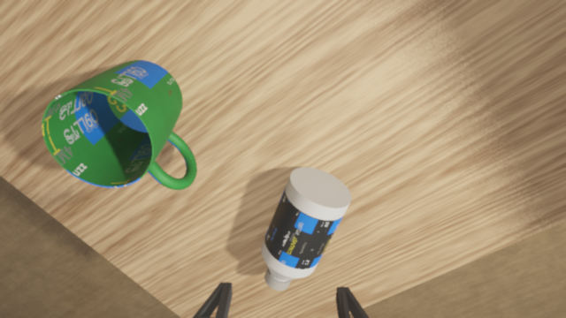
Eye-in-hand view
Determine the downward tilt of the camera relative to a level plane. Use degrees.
61
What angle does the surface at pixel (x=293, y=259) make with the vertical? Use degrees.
84
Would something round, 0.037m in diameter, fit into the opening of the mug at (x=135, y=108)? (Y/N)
Y
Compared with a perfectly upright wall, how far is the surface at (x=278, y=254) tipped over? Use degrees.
55
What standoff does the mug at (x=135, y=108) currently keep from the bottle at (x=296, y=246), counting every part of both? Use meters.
0.085
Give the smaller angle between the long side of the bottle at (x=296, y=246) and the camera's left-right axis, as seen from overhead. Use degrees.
71
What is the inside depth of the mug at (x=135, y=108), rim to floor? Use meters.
0.090
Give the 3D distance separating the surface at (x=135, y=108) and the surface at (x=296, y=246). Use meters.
0.193
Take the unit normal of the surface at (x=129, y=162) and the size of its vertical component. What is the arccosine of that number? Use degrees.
88
